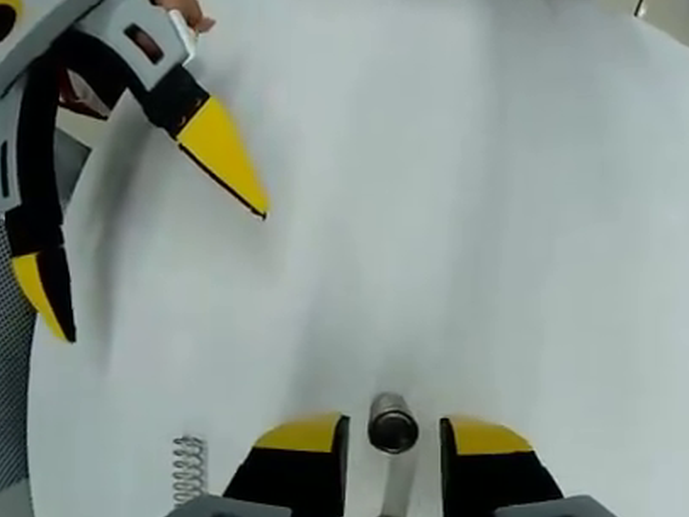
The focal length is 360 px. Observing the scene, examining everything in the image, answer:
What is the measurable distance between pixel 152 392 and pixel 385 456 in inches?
4.87

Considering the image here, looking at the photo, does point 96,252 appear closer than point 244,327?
No

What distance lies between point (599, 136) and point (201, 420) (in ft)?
0.959

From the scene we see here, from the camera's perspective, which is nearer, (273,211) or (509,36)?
(273,211)

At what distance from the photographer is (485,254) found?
6.71 inches

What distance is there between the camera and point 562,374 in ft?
0.487

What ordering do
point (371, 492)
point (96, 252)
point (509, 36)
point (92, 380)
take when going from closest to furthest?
1. point (371, 492)
2. point (92, 380)
3. point (96, 252)
4. point (509, 36)

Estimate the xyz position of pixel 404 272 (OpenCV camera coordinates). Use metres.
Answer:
(0.028, 0.007, 0.171)

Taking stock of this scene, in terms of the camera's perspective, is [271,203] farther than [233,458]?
Yes

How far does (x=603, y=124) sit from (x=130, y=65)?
27.5 centimetres

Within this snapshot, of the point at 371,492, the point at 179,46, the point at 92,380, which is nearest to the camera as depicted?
the point at 179,46

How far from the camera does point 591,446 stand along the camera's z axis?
0.442 feet

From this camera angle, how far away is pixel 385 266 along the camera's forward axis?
0.173 m

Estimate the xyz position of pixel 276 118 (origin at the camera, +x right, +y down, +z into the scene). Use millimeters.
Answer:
(-43, -85, 206)

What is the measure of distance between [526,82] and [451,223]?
0.416ft

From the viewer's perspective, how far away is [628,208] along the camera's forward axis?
17.1 centimetres

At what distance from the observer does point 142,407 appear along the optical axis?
0.161m

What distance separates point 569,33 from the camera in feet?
0.723

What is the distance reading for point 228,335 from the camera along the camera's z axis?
169mm

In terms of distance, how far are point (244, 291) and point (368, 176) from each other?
8.8cm

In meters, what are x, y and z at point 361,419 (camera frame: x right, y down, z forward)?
(0.006, 0.073, 0.152)

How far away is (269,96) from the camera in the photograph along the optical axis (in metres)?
0.212

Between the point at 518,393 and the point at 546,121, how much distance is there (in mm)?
166
